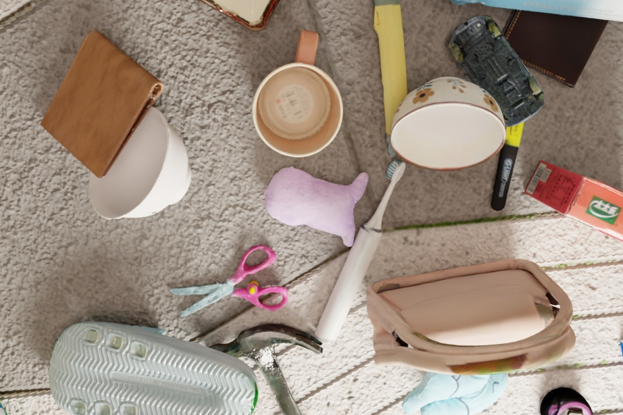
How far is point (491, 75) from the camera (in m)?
0.62
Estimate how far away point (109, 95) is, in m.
0.61
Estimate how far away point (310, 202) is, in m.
0.64
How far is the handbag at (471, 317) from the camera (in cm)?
60.0
